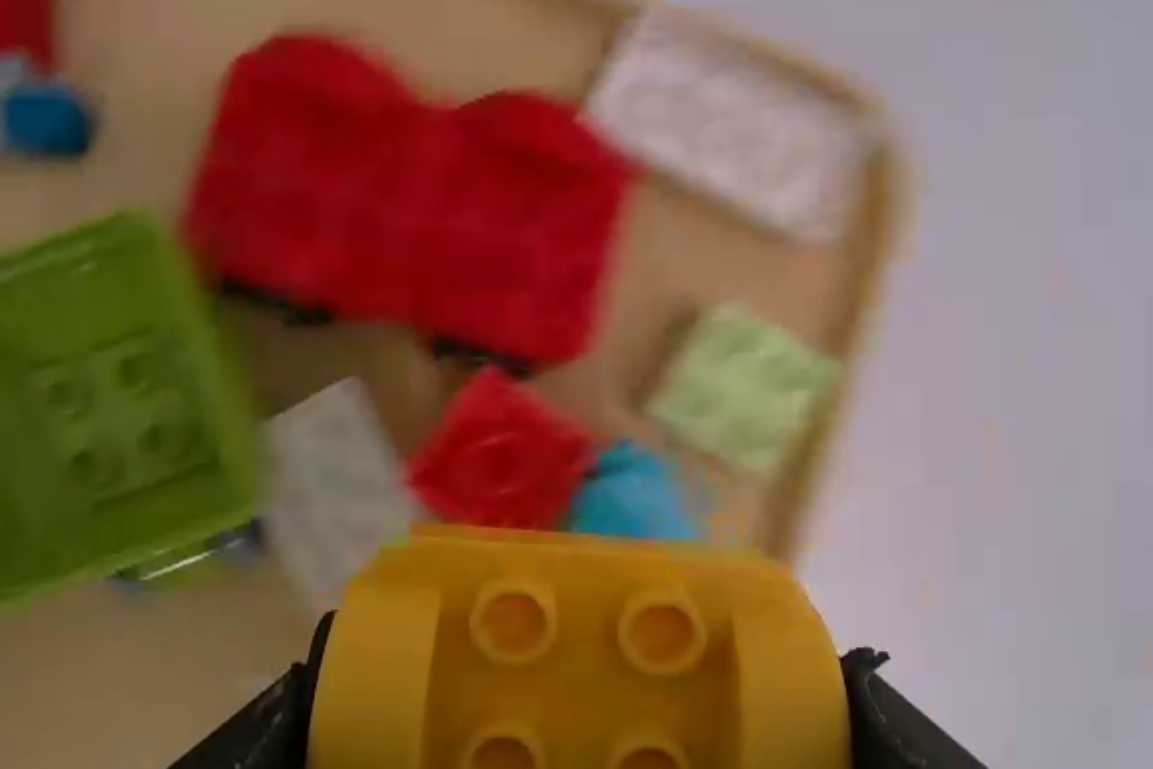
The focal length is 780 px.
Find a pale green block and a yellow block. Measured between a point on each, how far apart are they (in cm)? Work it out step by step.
Pale green block: at (743, 385), depth ≈ 17.4 cm
Yellow block: at (558, 718), depth ≈ 8.1 cm
Gap across the image ≈ 5.8 cm
Depth gap = 17.4 - 8.1 = 9.3 cm
Straight-line distance = sqrt(gap across the image^2 + depth gap^2) = sqrt(5.8^2 + 9.3^2) = 11.0 cm
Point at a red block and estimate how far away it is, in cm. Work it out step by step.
Pixel: (504, 461)
Edge pixels: (442, 424), (567, 510)
Apparent span = sqrt((567 - 442)^2 + (510 - 424)^2) = 152 px
Actual span ≈ 3.2 cm
Depth = focal length * actual span / apparent span = 780 * 3.2 / 152 = 16.4 cm
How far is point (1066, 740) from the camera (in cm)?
19.6
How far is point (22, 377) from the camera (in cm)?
15.3
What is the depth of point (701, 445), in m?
0.185
